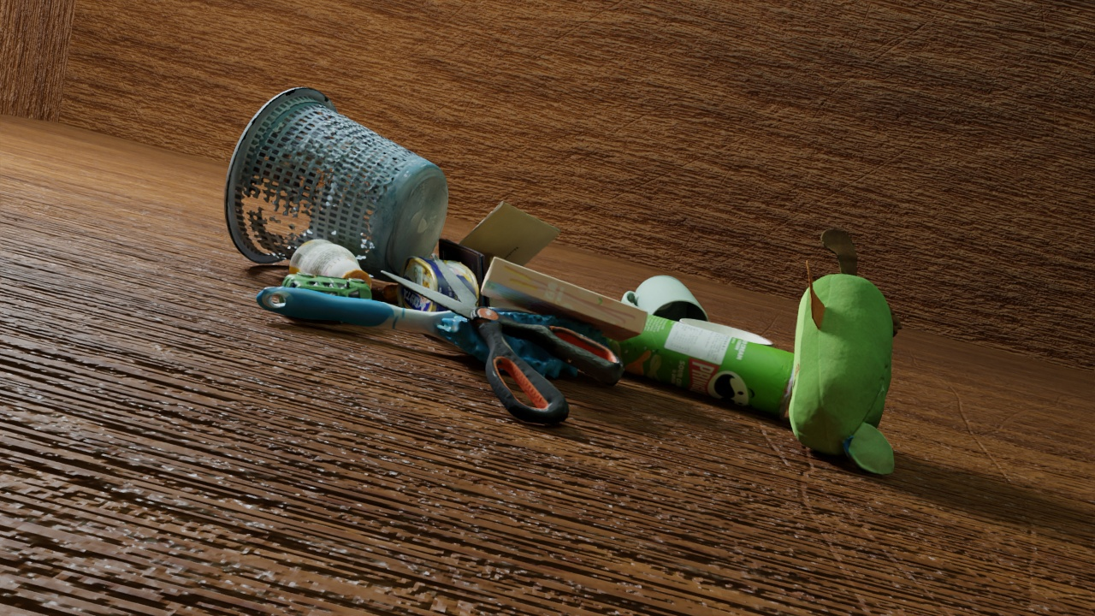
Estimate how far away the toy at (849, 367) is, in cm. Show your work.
Edge pixels: (844, 231), (836, 456)
Actual span across the view ≈ 21.6 cm
Apparent span = √((844 − 836)² + (456 − 231)²) = 225 px
Focal length ≈ 780 px
Depth = focal length × actual span / apparent span = 780 × 21.6 / 225 = 74.9 cm
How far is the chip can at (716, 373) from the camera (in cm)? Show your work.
Edge pixels: (616, 343), (790, 393)
Actual span across the view ≈ 19.3 cm
Apparent span = √((790 − 616)² + (393 − 343)²) = 181 px
Depth = focal length × actual span / apparent span = 780 × 19.3 / 181 = 83.2 cm
